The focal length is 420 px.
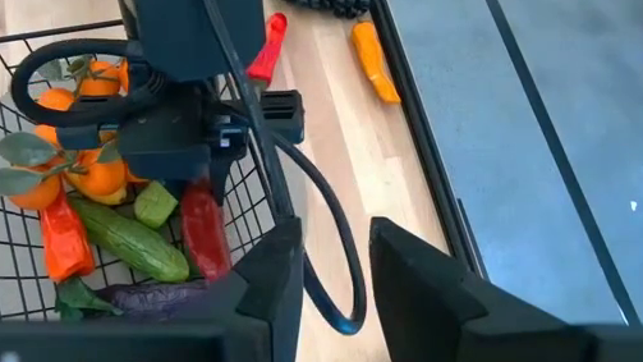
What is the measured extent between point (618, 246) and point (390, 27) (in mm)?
1694

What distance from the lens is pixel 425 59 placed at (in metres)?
1.69

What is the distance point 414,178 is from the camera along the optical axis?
1.871ft

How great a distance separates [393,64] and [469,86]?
126.2 cm

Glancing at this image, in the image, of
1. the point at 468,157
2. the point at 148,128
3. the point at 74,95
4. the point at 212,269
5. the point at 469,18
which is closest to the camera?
the point at 148,128

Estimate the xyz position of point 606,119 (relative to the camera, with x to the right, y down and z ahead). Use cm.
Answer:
(130.1, -28.3, 196.7)

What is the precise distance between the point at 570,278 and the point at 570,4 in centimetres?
136.3

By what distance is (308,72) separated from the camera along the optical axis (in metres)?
0.56

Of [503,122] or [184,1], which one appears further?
[503,122]

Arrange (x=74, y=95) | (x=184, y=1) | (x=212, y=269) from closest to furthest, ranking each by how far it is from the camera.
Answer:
(x=184, y=1)
(x=212, y=269)
(x=74, y=95)

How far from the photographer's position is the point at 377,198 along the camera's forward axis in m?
0.54

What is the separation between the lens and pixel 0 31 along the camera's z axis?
439 mm

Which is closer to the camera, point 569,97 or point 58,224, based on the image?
point 58,224

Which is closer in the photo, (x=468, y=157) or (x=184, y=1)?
(x=184, y=1)

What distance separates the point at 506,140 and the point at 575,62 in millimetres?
654

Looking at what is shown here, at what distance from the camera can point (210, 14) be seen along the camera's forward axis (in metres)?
0.19

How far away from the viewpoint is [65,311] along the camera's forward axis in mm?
352

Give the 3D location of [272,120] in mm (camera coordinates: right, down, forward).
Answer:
(-37, -45, 304)

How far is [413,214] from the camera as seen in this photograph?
0.56m

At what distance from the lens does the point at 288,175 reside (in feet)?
1.68

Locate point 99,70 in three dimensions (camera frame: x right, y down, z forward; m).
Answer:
(-0.209, -0.103, 0.368)

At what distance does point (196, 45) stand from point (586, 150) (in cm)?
206.7

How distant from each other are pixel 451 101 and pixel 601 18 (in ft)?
3.73
